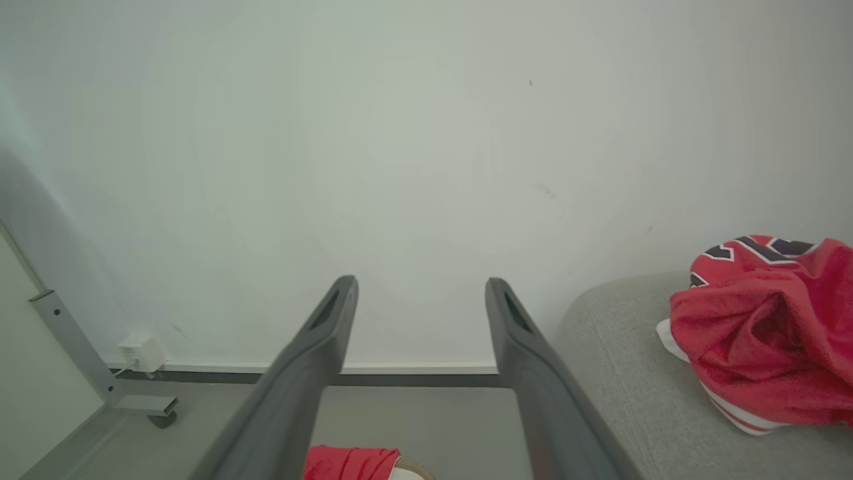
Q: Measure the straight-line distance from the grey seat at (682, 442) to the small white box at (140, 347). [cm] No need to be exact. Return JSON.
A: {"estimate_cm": 112}
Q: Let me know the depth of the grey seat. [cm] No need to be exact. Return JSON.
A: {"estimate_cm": 23}
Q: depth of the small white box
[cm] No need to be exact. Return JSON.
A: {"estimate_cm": 83}
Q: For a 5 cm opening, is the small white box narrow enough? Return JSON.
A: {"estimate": false}
